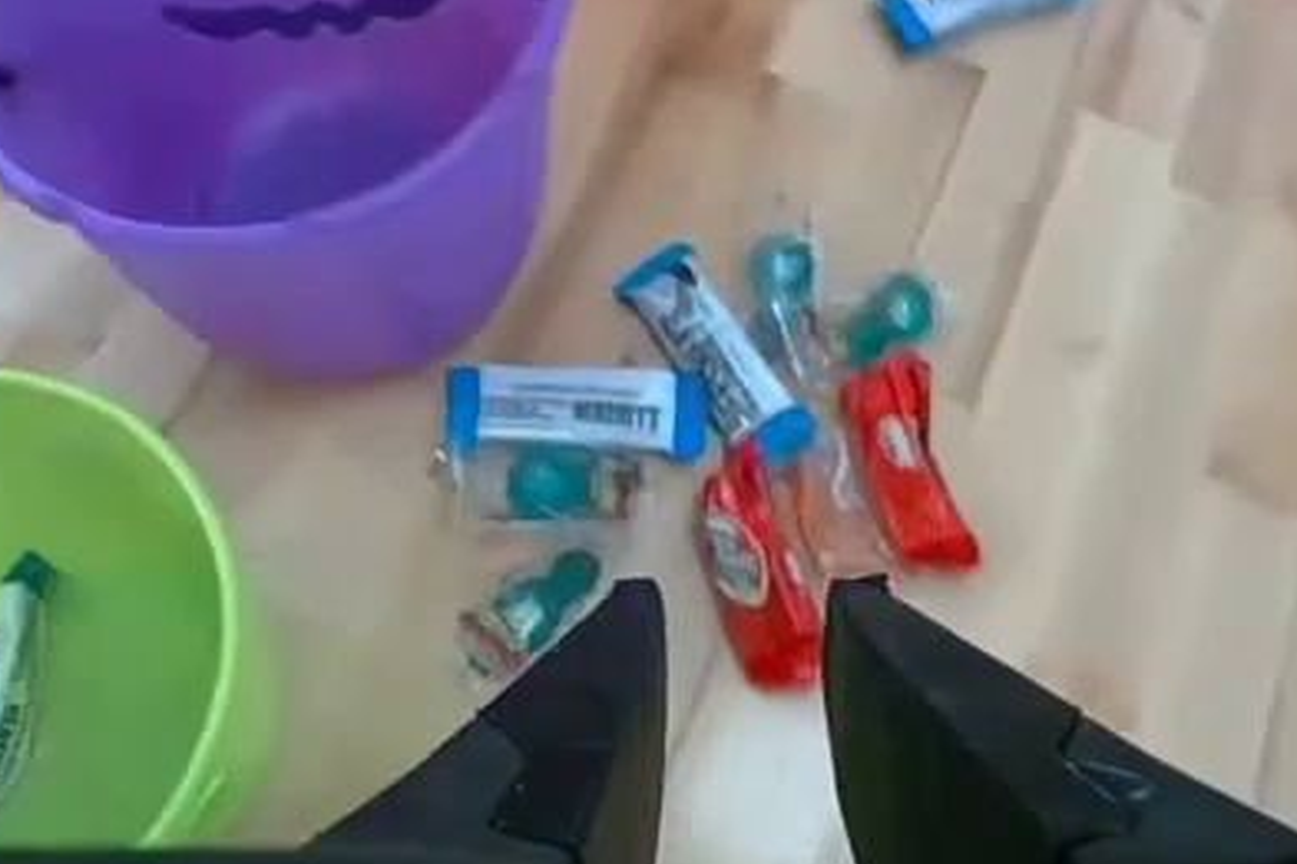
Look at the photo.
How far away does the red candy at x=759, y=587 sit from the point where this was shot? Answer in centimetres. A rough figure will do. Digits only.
36
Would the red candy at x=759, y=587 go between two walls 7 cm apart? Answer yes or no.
Yes.
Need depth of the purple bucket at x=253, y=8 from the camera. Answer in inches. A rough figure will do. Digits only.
16
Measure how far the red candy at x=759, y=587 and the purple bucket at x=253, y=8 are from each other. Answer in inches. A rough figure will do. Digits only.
11
